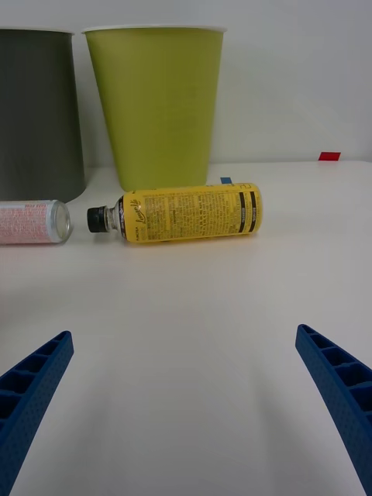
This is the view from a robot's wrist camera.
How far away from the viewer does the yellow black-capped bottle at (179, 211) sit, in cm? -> Around 34.4 cm
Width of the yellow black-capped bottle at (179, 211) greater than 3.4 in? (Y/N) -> N
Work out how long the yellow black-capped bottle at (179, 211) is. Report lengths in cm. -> Around 20.3 cm
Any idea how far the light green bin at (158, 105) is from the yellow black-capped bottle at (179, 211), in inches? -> Around 6.6 in
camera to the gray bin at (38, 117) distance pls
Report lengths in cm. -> Around 39.6 cm
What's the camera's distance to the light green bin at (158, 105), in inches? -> Around 16.1 in
